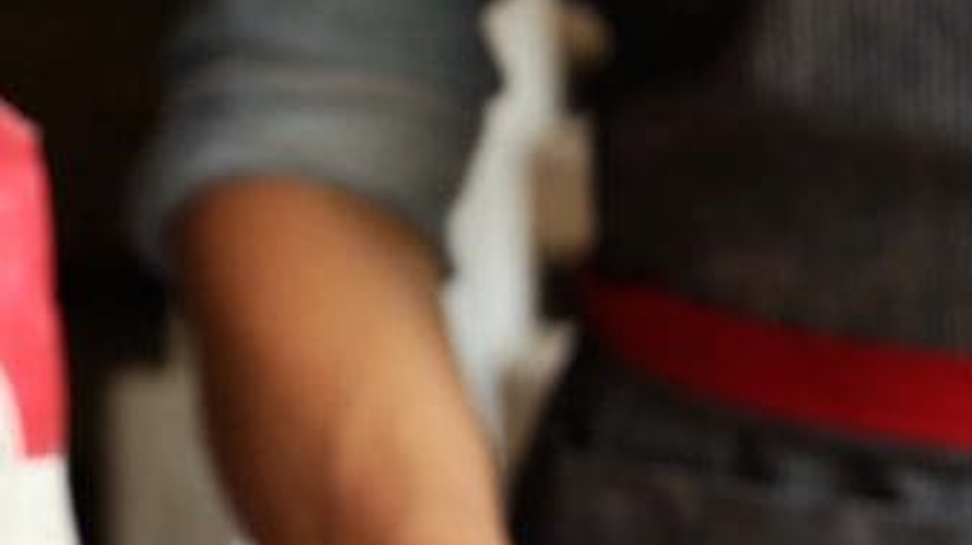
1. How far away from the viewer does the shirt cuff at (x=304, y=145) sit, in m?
About 1.72 meters from the camera.
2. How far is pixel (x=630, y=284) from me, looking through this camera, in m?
Close to 1.72 meters.
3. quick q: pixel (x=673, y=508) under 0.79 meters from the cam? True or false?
false
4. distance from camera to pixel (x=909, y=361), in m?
About 1.64 meters.
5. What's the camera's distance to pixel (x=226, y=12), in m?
Looks like 1.75 meters.
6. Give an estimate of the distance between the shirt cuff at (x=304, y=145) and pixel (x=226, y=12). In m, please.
It comes to 0.06 meters.
